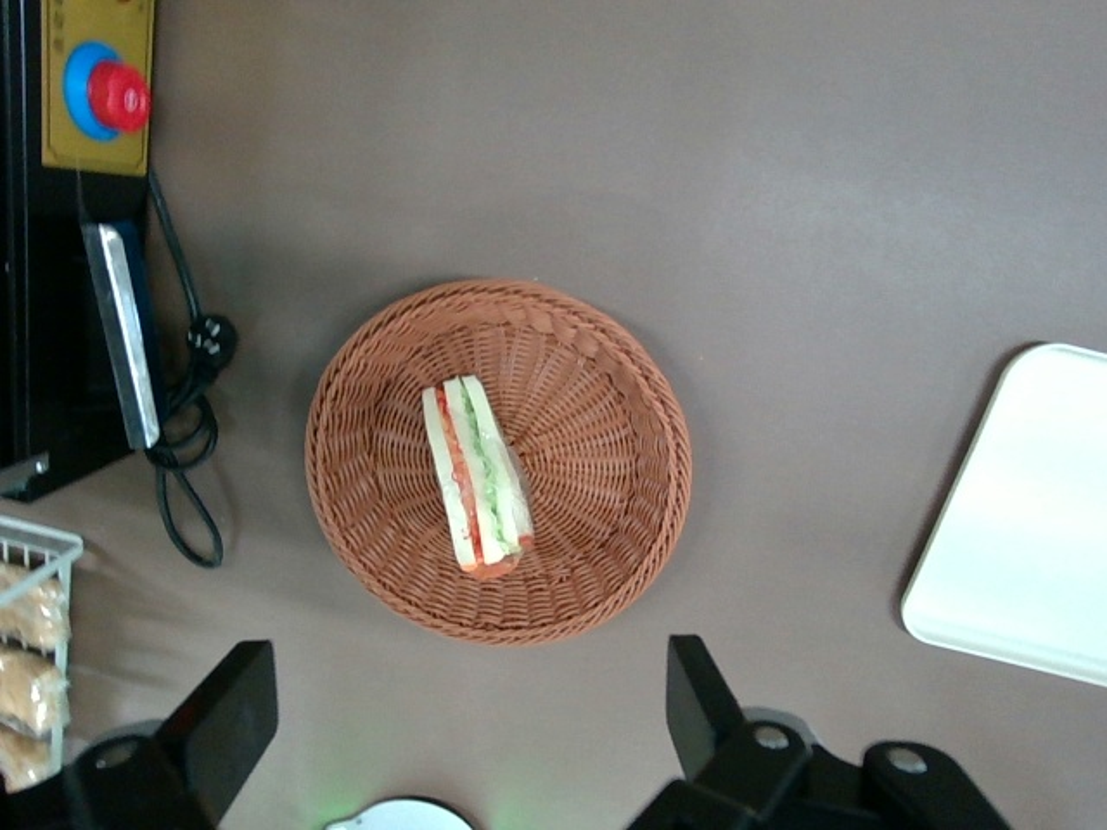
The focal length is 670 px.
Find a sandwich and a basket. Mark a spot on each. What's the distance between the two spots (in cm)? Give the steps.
Sandwich: at (478, 476), depth ≈ 47.1 cm
Basket: at (597, 372), depth ≈ 52.5 cm
Gap in the image plane ≈ 11.6 cm
Depth gap = 52.5 − 47.1 = 5.4 cm
Total distance = √(gap in the image plane² + depth gap²) = √(11.6² + 5.4²) = 12.8 cm
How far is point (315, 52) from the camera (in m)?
0.481
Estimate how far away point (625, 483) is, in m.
0.546
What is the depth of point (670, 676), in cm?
14.5
